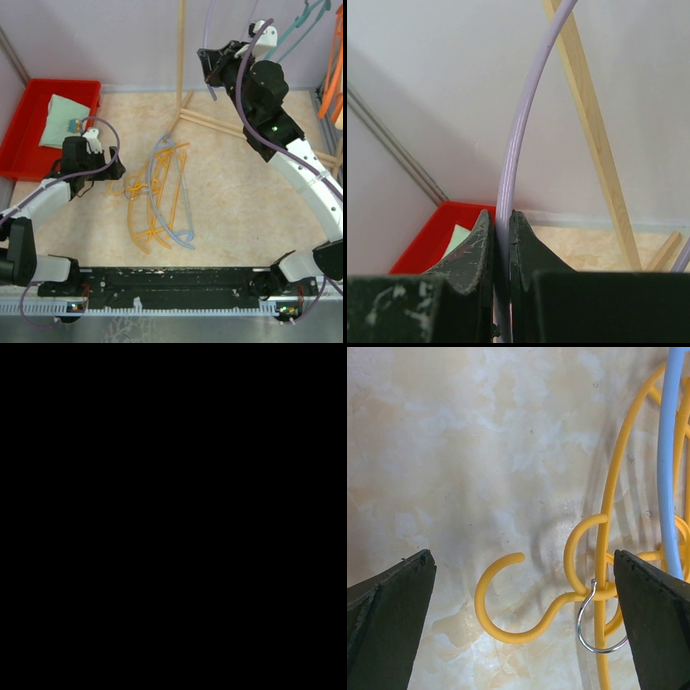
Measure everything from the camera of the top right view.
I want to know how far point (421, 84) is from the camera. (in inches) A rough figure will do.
26in
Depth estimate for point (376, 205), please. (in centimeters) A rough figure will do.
81cm
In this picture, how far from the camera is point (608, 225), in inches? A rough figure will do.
28in
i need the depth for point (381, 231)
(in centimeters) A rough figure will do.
82cm
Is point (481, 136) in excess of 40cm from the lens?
yes
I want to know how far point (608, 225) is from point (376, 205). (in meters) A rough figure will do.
0.59m
